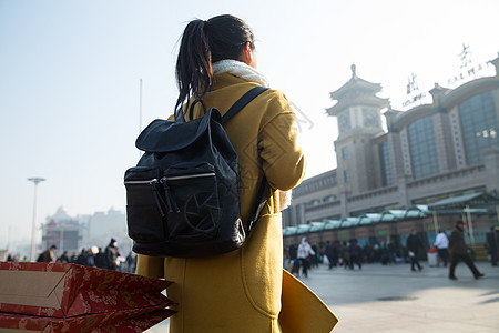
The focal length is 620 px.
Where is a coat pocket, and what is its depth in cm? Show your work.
Position in the image: (264, 264)
Opposite edges: (263, 312), (265, 214)
Size in the image = sqrt((265 - 263)**2 + (312 - 214)**2) = 98 px
Real size ~ 24.2 cm
Distance from the camera = focal length * real size / size in the image = 620 * 24.2 / 98 = 153.1 cm
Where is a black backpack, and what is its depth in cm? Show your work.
Position in the image: (186, 187)
Opposite edges: (171, 255), (202, 102)
Size in the image = sqrt((202 - 171)**2 + (255 - 102)**2) = 156 px
Real size ~ 37.1 cm
Distance from the camera = focal length * real size / size in the image = 620 * 37.1 / 156 = 147.4 cm
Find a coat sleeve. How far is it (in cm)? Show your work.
Position in the image: (281, 145)
Opposite edges: (275, 91), (285, 190)
Size in the image = sqrt((285 - 275)**2 + (190 - 91)**2) = 100 px
Real size ~ 25.5 cm
Distance from the camera = focal length * real size / size in the image = 620 * 25.5 / 100 = 158.1 cm
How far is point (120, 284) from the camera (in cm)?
148.3
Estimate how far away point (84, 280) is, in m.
1.367
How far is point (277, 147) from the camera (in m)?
1.598
